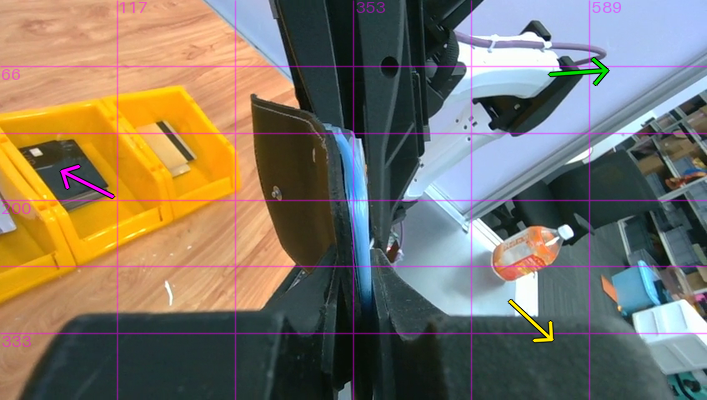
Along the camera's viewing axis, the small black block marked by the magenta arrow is 444 millimetres out.
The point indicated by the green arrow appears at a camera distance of 689 millimetres.
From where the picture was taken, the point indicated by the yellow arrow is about 33 millimetres away.
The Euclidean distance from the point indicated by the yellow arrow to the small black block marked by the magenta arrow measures 568 millimetres.
